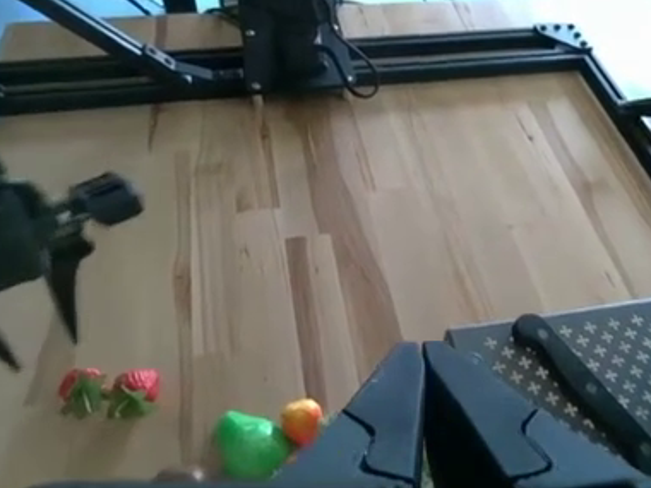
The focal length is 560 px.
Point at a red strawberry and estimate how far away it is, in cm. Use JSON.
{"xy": [134, 392], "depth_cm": 40.6}
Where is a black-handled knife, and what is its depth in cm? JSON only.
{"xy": [533, 333], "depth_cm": 31.9}
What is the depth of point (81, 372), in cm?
41.3
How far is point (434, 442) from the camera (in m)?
0.09
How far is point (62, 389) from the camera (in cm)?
41.2
